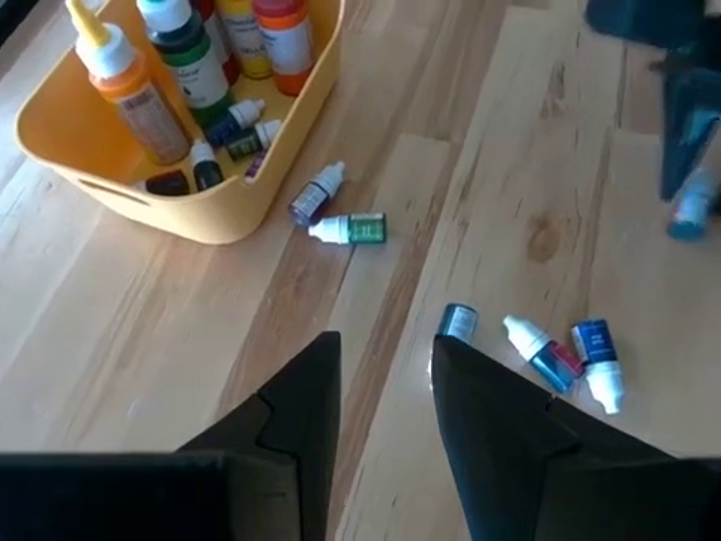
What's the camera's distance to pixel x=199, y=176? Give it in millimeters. Estimated at 328 millimeters.
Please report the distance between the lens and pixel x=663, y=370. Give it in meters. 0.271 meters from the camera.
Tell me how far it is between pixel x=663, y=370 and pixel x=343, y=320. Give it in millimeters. Straight line: 182 millimeters.
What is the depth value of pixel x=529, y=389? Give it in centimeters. Its depth is about 7.9 centimeters.
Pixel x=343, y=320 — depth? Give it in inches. It's about 11.6 inches away.
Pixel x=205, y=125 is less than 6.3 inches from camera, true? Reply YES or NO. NO.
